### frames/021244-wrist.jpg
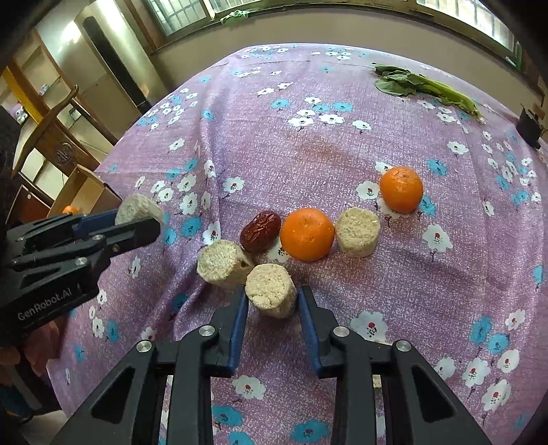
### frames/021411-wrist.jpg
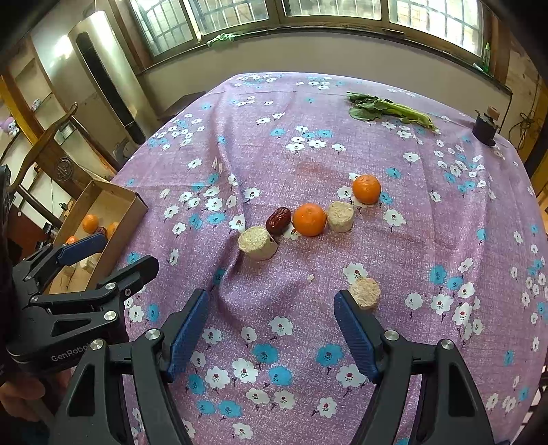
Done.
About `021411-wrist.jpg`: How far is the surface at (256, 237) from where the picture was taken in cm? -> 20.9
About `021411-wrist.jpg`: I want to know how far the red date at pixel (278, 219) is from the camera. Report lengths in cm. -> 21.7
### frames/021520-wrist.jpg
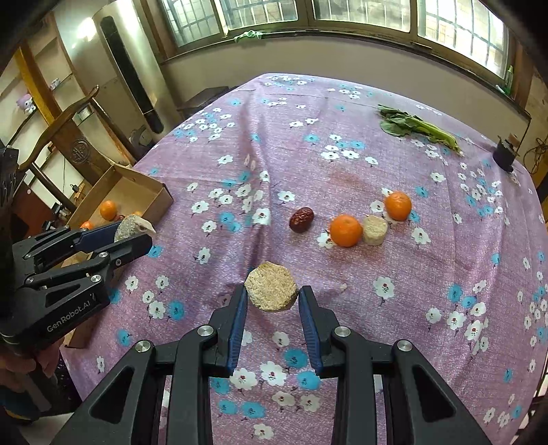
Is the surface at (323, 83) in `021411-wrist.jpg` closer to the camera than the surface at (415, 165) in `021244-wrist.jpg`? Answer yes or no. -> no
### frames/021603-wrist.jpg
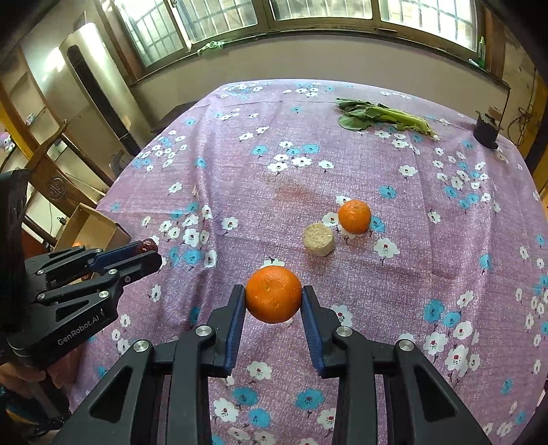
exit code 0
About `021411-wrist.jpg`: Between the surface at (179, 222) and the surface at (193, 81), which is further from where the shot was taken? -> surface at (193, 81)
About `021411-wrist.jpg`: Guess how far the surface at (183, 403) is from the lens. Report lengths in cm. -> 15.2
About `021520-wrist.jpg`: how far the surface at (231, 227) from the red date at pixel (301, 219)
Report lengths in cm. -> 8.5
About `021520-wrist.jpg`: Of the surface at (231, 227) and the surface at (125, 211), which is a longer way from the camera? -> surface at (125, 211)
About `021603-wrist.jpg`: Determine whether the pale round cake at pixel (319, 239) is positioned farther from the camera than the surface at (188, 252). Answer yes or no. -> no
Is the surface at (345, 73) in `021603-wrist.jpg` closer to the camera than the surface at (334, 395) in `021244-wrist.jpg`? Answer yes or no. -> no
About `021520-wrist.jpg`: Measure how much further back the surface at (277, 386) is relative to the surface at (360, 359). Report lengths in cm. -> 9.7
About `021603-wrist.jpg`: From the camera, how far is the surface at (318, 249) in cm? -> 19.0
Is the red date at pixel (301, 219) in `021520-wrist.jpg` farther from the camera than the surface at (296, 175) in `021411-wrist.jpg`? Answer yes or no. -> no
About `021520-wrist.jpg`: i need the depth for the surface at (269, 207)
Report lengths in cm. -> 22.4
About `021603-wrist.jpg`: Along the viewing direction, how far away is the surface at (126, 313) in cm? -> 21.5
